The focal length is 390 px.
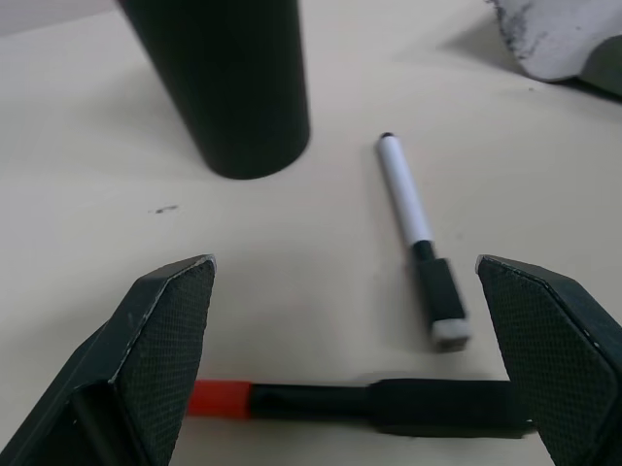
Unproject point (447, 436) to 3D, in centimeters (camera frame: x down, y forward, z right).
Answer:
(5.8, 10.9, 3.9)

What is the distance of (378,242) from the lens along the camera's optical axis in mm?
157

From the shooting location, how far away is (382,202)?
171 mm

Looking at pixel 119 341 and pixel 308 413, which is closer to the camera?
pixel 119 341

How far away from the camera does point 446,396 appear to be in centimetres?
10.9

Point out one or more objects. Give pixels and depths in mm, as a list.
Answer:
- red-ended marker (340, 400): 116 mm

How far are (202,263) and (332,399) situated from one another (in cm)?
5.8

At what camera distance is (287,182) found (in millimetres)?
190

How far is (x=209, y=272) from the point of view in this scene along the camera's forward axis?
0.10 meters

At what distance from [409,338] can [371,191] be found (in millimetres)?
72

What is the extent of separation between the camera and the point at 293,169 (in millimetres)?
195

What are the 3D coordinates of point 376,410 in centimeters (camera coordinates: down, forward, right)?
(5.1, 11.1, 1.9)

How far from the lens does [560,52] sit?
8.83 inches

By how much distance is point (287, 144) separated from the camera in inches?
7.52

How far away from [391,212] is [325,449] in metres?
0.10

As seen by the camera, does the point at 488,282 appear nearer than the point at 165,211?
Yes

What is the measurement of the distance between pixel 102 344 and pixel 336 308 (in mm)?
90

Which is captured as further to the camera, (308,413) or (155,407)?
(308,413)
